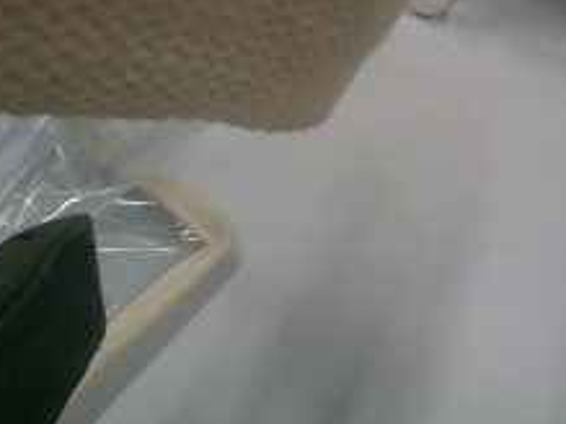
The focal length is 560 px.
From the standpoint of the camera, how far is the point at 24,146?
192mm

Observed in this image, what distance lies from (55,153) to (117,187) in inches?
1.07

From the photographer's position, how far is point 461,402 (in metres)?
0.16

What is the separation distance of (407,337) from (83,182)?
0.363 ft

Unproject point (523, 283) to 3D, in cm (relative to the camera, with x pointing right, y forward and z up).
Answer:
(8.4, 19.3, -2.5)

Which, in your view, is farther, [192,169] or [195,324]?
[192,169]

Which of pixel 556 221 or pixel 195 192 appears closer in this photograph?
pixel 195 192

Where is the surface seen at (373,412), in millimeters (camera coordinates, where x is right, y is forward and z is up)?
(24, 151, -54)

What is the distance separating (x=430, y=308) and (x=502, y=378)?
0.03m

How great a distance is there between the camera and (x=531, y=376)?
16.8 cm

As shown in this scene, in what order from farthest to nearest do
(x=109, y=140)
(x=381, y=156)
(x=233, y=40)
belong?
(x=381, y=156) → (x=109, y=140) → (x=233, y=40)

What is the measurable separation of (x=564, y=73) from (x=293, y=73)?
294mm

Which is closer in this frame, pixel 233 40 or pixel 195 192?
pixel 233 40

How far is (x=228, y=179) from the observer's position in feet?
0.67

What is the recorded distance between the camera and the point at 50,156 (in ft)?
0.61

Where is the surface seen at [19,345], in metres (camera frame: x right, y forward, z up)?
(-0.031, 0.068, -0.016)

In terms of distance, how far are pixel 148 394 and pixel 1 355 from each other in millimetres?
86

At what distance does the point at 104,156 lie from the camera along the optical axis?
0.600 feet

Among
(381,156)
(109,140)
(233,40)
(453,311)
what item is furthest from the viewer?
(381,156)

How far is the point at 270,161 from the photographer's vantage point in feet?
0.70

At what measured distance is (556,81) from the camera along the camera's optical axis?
11.77 inches

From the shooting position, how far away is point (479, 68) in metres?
0.29
